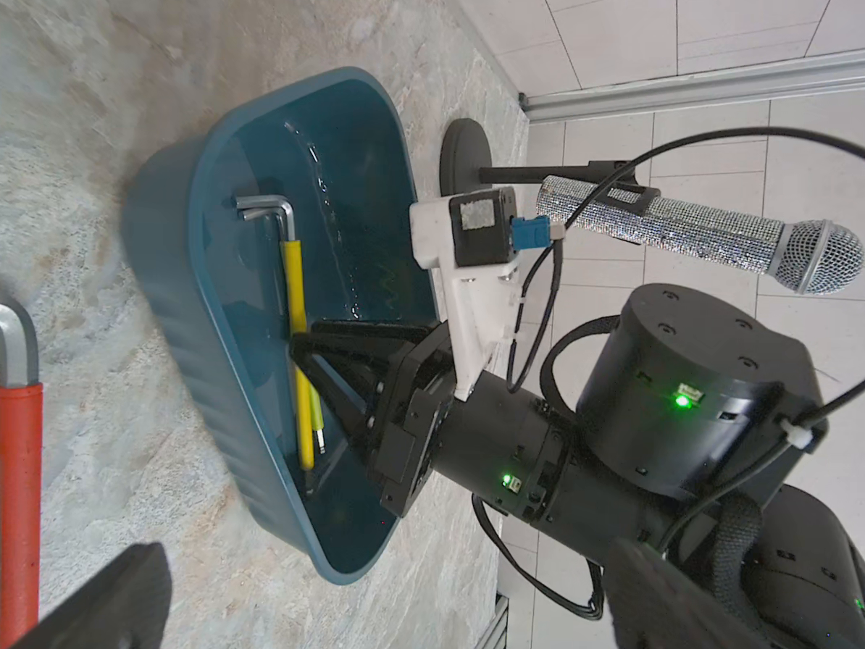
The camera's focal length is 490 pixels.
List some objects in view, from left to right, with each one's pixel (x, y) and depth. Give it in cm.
yellow handled hex key: [309, 419]; 30.4 cm
silver glitter microphone: [814, 257]; 32.7 cm

